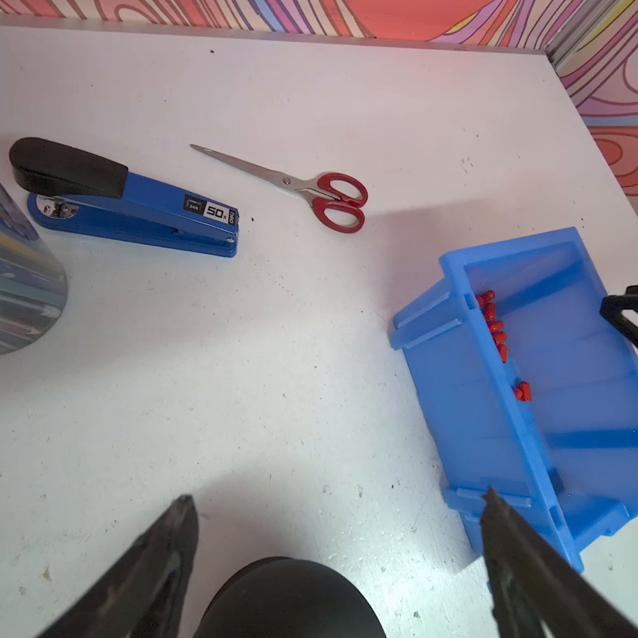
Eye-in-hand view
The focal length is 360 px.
I'm wondering whether the blue stapler is less wide than 11 centimetres.
Yes.
Guess how far the blue stapler is from the lens.
I'd say 25.1 centimetres.
